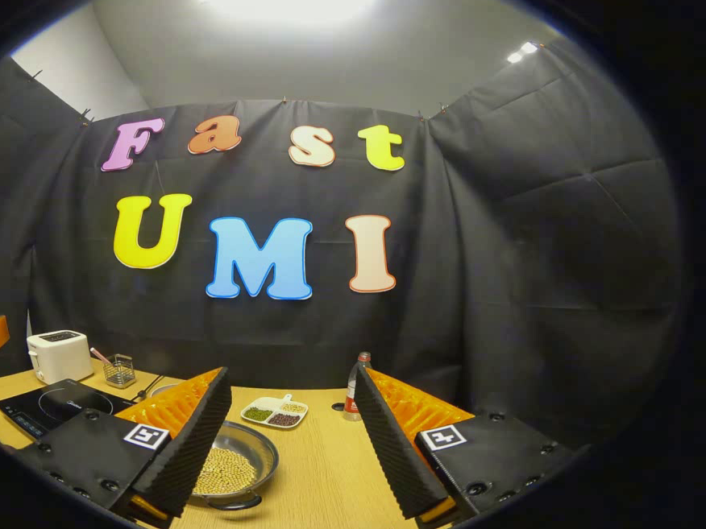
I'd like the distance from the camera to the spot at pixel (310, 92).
Approx. 199.0 centimetres

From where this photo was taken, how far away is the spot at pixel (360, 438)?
Approx. 48.8 centimetres

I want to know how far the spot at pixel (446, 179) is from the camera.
Approx. 95.3 centimetres

